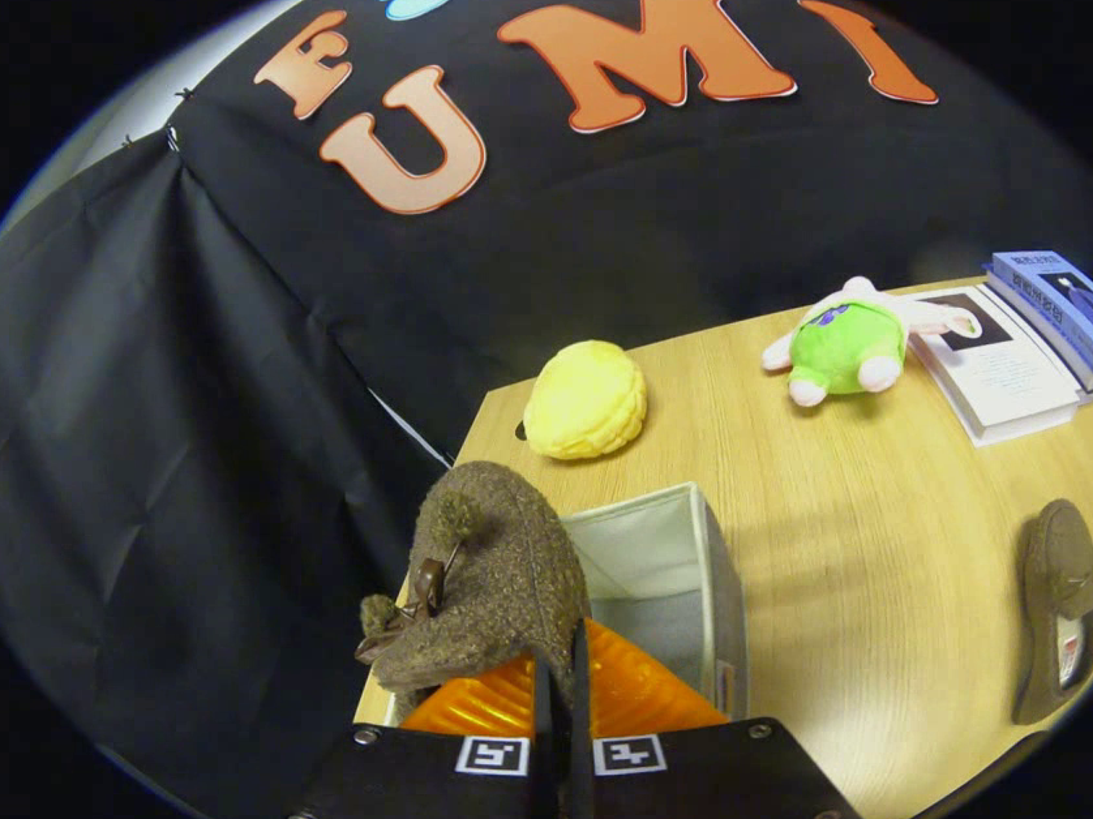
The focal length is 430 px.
(1) Work out how far the yellow plush at x=583, y=414 is from the camera's viewpoint. Answer in a sentence.
Solution: The distance from the camera to the yellow plush at x=583, y=414 is 18.7 inches.
(2) i wonder if the yellow plush at x=583, y=414 is wider than 3 inches
Solution: yes
(3) distance from camera to the green plush toy at x=839, y=352? Answer in a sentence.
Solution: Relative to the camera, the green plush toy at x=839, y=352 sits at a depth of 13.5 inches.
